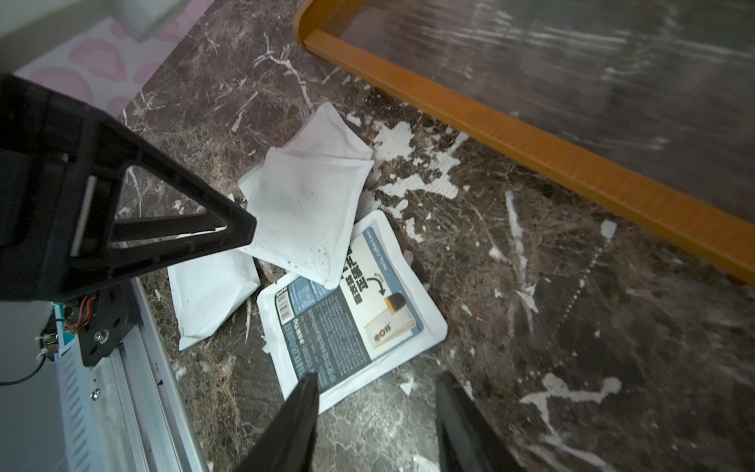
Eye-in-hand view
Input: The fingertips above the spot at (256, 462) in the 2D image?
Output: yes
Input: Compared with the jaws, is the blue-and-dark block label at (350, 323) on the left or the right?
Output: left
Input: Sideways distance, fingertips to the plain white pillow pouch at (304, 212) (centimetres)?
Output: left: 5.9 centimetres
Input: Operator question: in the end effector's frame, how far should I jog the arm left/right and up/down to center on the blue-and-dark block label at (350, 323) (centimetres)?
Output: left: 1.8 centimetres / down: 4.9 centimetres
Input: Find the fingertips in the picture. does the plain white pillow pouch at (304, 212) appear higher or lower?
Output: higher
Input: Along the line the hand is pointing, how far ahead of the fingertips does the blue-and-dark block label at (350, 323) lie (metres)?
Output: 0.082 metres
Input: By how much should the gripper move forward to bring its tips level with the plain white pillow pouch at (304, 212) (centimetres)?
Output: 13.9 centimetres
